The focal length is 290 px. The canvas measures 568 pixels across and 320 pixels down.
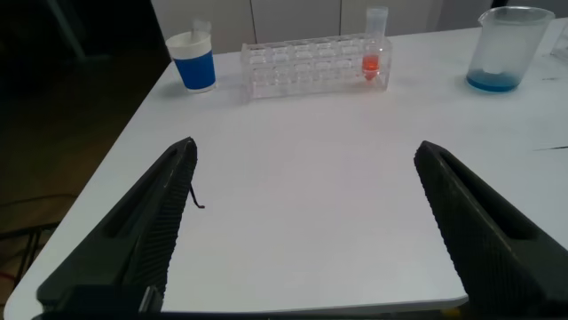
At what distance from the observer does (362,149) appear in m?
0.373

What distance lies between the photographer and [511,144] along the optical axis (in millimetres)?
354

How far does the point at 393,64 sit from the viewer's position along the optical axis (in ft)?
1.794

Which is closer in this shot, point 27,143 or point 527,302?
point 527,302

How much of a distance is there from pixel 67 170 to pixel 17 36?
178.4cm

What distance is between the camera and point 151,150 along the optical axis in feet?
1.368

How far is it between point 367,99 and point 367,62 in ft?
0.190

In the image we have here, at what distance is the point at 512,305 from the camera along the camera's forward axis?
0.224 feet

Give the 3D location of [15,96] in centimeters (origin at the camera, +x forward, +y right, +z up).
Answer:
(251.8, -233.0, 55.3)

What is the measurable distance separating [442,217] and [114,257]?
0.334ft

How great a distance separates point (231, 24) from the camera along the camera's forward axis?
127.9 cm

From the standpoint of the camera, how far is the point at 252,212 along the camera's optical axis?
316 millimetres

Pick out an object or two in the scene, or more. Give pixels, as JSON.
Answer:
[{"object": "beaker", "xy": [506, 49]}]

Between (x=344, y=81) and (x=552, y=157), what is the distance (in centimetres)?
28.7

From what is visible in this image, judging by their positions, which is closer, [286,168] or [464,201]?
[464,201]

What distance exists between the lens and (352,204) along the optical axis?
310mm

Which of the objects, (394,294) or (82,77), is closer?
(394,294)

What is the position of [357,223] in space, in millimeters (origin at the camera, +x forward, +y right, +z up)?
(292, 80, -66)
